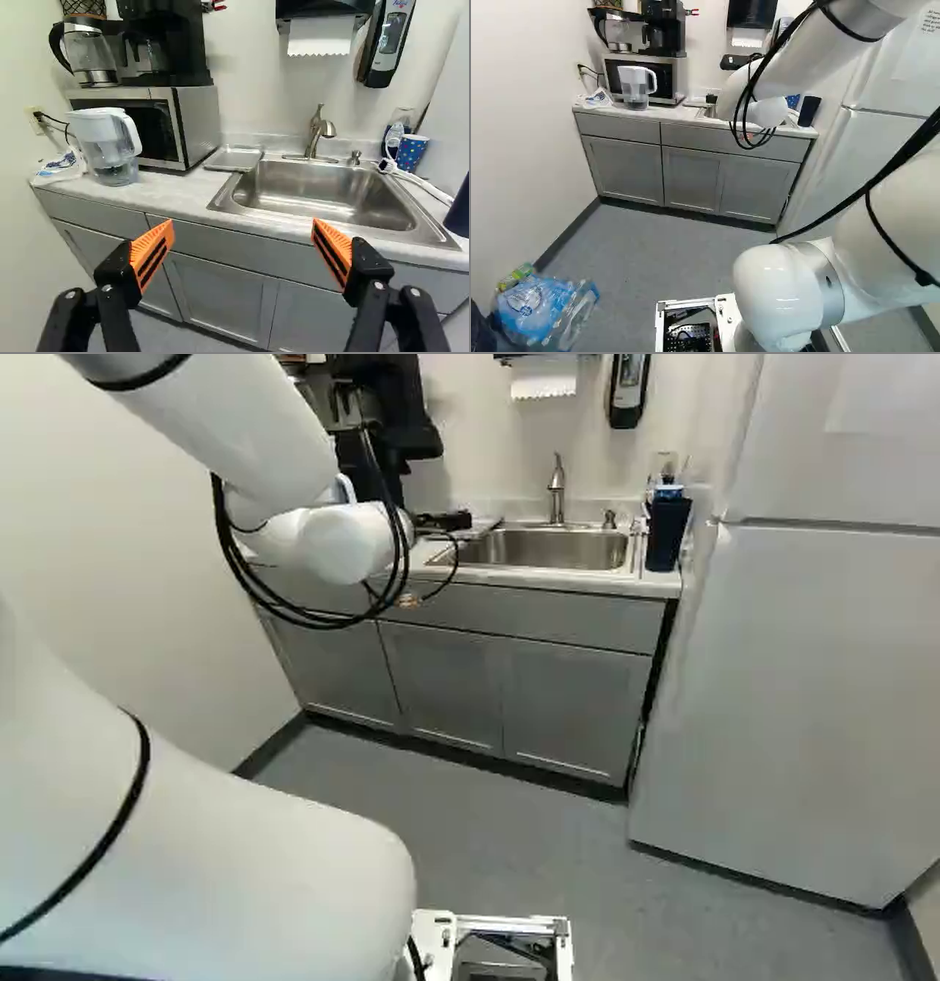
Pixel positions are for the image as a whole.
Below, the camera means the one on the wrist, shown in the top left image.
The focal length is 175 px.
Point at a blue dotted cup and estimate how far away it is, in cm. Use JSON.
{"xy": [411, 152], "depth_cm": 65.1}
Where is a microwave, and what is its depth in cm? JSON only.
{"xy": [197, 124], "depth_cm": 71.7}
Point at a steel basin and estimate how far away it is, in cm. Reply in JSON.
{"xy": [322, 191], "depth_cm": 83.0}
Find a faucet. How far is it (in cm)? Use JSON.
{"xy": [315, 139], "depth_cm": 76.0}
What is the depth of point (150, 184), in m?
0.650
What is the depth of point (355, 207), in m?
0.782
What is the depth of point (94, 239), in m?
0.733
